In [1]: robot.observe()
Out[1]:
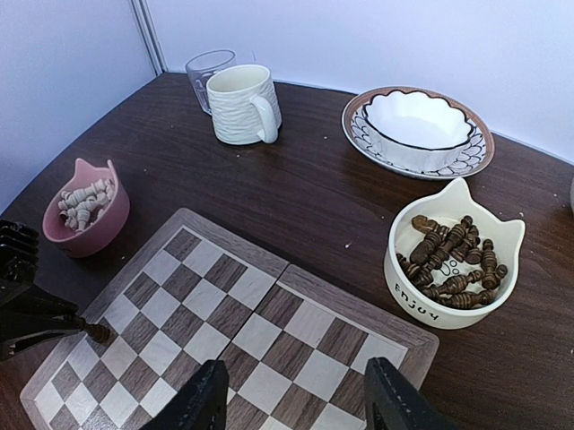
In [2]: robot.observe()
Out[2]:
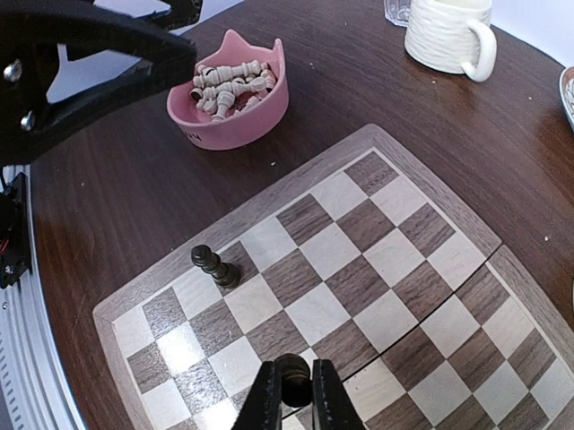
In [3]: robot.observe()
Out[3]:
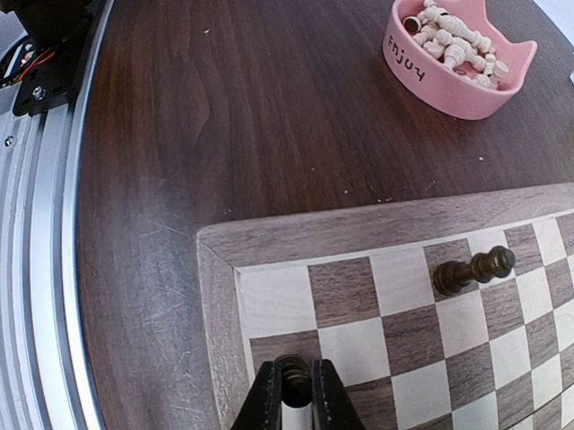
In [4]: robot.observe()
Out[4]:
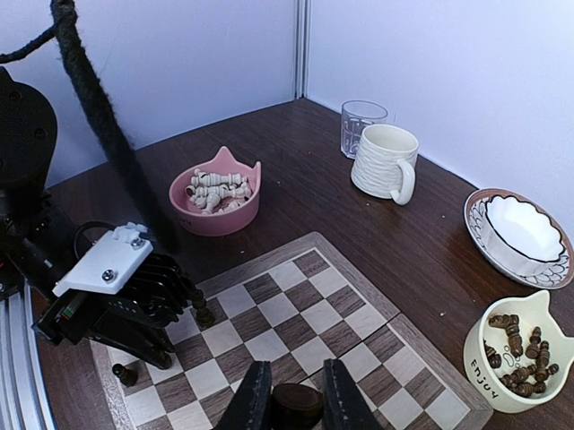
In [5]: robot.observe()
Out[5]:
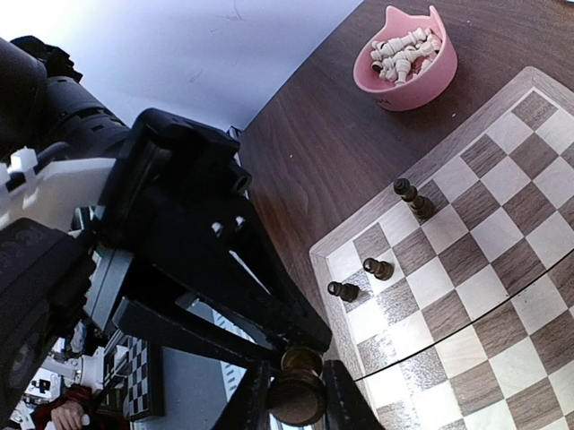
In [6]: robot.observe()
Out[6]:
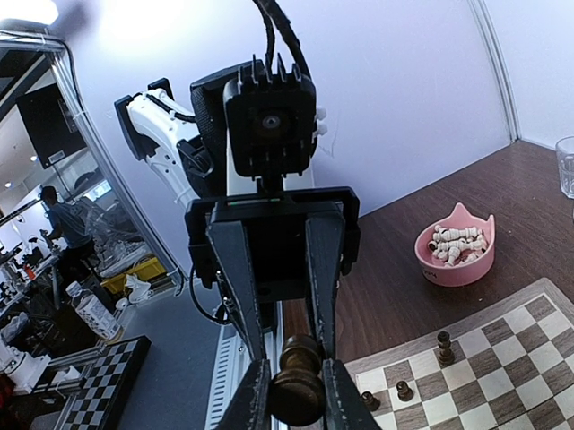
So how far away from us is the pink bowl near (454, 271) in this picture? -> About 370 mm.
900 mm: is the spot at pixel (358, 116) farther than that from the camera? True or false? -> False.
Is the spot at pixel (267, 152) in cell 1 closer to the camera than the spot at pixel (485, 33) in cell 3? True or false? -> False.
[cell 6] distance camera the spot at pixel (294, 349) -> About 103 mm.
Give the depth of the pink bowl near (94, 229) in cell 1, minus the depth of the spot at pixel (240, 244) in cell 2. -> 88 mm.
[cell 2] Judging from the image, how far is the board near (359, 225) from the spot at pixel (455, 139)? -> About 141 mm.
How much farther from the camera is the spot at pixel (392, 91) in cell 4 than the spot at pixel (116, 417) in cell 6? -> 201 mm.
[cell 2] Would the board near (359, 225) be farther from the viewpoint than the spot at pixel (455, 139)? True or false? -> False.
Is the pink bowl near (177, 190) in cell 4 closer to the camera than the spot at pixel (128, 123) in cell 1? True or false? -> True.
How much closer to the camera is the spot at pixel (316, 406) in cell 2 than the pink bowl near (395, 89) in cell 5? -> 219 mm.
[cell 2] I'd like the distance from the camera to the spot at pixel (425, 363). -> About 153 mm.
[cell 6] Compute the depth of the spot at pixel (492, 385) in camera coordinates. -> About 220 mm.
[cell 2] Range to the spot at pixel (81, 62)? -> About 389 mm.
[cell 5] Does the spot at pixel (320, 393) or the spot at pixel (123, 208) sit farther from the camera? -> The spot at pixel (123, 208).
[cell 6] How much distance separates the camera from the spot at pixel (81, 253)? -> About 2575 mm.
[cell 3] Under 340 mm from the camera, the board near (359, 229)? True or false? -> True.
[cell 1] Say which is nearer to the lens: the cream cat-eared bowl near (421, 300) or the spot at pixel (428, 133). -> The cream cat-eared bowl near (421, 300).
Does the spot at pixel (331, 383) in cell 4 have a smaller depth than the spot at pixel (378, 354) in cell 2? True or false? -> True.
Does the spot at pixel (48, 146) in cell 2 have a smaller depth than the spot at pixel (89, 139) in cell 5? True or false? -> True.
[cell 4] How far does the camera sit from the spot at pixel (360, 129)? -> About 498 mm.
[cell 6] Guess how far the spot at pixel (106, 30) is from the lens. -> About 525 mm.
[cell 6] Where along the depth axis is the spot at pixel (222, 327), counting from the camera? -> About 547 mm.
